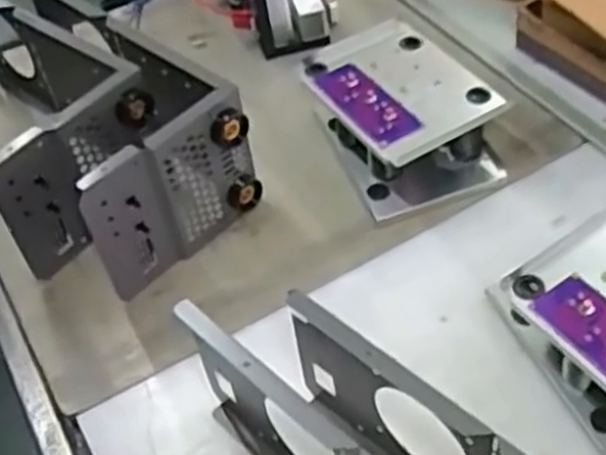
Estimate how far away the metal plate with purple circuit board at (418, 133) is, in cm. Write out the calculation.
Endpoints: (382, 22), (457, 198)
Real size ~ 21.0 cm
Size in the image = sqrt((457 - 382)**2 + (198 - 22)**2) = 191 px
Focal length ~ 810 px
Distance = focal length * real size / size in the image = 810 * 21.0 / 191 = 89.1 cm
